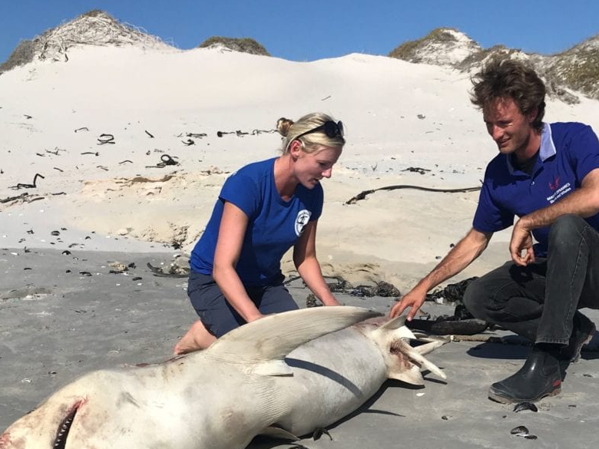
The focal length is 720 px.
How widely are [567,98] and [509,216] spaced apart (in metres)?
16.8

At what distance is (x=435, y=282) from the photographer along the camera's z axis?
4445 mm

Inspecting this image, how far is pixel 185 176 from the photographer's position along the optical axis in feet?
38.1

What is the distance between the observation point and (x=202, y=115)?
60.5 ft

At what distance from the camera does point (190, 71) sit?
2198cm

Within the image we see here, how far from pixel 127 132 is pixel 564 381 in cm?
1422

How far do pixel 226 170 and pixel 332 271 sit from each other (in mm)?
5214

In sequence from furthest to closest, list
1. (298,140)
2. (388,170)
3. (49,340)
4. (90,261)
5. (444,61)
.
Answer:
(444,61)
(388,170)
(90,261)
(49,340)
(298,140)

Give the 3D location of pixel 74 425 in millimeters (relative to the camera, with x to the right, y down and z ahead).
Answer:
(-870, 782, 2809)

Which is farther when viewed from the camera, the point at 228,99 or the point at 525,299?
the point at 228,99

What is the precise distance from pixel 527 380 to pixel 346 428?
3.41 feet

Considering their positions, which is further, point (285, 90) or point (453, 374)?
point (285, 90)

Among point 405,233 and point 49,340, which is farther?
point 405,233

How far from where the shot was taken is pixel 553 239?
12.8 ft

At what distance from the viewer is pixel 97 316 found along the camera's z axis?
5.76 meters

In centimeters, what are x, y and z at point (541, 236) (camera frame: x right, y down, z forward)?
(152, 8, 443)

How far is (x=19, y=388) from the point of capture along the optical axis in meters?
4.21

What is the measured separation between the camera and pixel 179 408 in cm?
293

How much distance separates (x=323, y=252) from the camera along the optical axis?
26.0 ft

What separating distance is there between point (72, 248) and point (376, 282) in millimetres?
3542

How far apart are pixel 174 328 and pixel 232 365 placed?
242 centimetres

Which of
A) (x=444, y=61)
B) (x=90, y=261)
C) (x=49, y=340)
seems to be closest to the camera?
(x=49, y=340)

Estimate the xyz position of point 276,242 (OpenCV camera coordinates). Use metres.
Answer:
(-0.14, 0.11, 4.37)
